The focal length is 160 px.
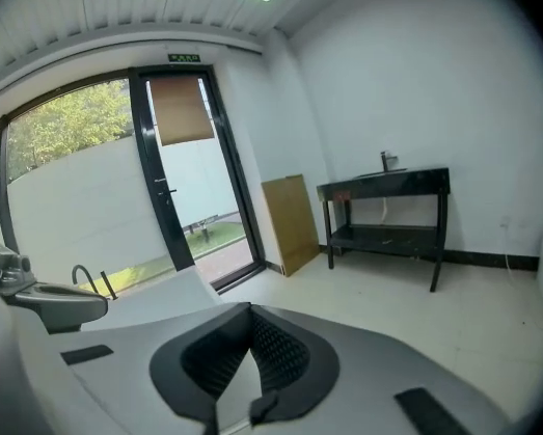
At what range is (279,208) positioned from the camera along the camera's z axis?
1.682m

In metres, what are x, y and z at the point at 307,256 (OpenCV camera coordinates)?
(0.458, 0.486, 1.912)

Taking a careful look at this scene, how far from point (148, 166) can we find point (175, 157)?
0.952 feet

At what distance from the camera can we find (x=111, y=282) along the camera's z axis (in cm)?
97.3

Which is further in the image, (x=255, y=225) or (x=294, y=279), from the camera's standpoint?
(x=255, y=225)

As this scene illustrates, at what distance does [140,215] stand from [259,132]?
1.471 meters

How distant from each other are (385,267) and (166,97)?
2911 millimetres

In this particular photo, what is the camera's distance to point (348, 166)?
1670 millimetres

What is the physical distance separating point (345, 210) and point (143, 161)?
7.350 ft

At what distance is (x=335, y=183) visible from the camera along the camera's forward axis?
1311 millimetres

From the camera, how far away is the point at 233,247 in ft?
5.981

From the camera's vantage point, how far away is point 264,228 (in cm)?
178.0

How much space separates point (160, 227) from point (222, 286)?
37.72 inches

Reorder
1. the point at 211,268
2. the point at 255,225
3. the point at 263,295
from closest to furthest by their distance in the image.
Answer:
the point at 263,295
the point at 211,268
the point at 255,225

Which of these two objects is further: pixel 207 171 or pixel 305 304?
pixel 207 171

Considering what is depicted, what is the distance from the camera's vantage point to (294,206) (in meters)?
1.808

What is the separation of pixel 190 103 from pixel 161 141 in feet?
1.955

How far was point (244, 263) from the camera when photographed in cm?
191.0

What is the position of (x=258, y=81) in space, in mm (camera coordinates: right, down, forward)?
(-114, -1650, 1570)

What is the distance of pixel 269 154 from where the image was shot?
1.646 meters

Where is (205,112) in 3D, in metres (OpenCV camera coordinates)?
(-0.732, -1.232, 1.531)

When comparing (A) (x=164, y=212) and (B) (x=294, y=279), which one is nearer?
(A) (x=164, y=212)

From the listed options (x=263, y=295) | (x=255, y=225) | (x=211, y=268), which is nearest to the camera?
(x=263, y=295)
